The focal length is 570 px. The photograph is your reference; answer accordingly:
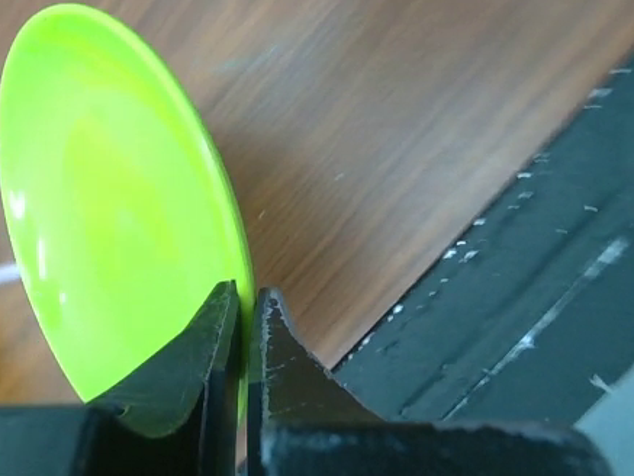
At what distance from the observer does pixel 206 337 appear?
0.10 metres

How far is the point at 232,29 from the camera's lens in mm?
313

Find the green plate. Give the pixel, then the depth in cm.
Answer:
(105, 216), 18.7 cm

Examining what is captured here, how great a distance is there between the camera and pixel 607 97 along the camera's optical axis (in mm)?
302

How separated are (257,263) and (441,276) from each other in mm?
103

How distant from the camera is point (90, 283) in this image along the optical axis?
199mm

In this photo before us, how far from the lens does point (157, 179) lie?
0.16 meters

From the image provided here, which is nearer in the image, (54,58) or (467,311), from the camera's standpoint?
(54,58)

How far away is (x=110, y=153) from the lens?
0.578ft

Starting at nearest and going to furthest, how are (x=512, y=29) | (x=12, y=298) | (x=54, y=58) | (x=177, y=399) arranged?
(x=177, y=399) → (x=54, y=58) → (x=512, y=29) → (x=12, y=298)

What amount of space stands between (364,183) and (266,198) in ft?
0.18

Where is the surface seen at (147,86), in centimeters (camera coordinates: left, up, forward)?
(4.7, 4.2, 15.0)

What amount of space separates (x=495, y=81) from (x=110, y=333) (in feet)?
0.77

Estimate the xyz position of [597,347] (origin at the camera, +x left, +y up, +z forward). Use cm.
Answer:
(-14.7, -5.7, 31.0)

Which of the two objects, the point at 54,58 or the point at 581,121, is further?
the point at 581,121

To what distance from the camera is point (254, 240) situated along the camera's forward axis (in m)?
0.32

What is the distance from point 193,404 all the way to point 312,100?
260 millimetres

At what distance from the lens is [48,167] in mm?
197
